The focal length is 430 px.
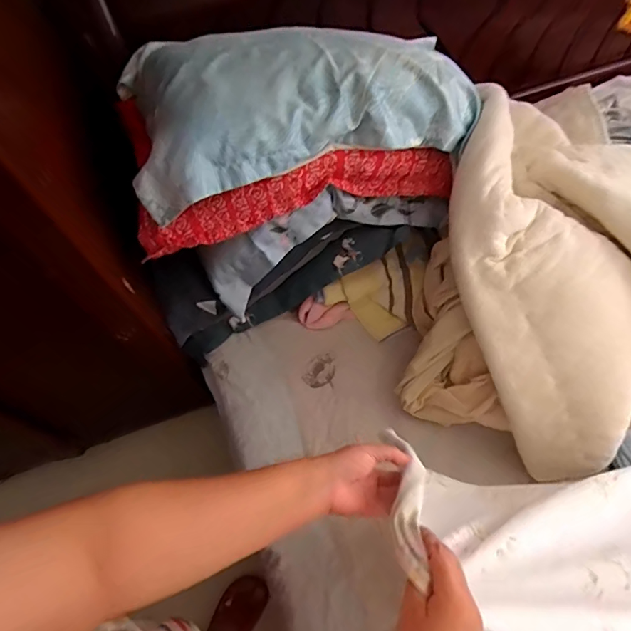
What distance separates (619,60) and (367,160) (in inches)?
40.48

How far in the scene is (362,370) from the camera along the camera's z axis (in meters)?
1.008

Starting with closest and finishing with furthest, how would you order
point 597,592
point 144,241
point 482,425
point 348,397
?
point 597,592, point 144,241, point 482,425, point 348,397

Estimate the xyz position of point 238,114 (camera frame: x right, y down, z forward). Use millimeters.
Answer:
(-124, -323, 696)

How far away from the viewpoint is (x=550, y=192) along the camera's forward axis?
0.853 meters

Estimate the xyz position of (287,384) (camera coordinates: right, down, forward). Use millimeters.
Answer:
(-66, 163, 1019)

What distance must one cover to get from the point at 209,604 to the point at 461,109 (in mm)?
1269

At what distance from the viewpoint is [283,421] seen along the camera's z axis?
99.6 cm

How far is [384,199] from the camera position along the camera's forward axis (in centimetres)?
89.0

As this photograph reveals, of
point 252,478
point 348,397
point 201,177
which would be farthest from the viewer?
point 348,397

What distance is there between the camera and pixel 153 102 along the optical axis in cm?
79.1

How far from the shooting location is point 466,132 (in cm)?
81.8

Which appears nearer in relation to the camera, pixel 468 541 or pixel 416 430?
pixel 468 541

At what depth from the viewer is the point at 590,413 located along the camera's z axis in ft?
2.551

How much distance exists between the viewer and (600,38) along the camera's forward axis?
1.205 meters

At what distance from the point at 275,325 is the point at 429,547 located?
2.397 ft

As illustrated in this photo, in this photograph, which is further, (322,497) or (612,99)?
(612,99)

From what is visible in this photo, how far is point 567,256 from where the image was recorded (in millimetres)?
756

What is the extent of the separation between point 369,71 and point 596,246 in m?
0.504

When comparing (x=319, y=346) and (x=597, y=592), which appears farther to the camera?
(x=319, y=346)

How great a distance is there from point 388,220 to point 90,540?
2.542 ft

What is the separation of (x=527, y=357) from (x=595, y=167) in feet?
1.291

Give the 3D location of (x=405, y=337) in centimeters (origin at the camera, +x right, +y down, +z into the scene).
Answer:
(21.5, 5.4, 103.3)
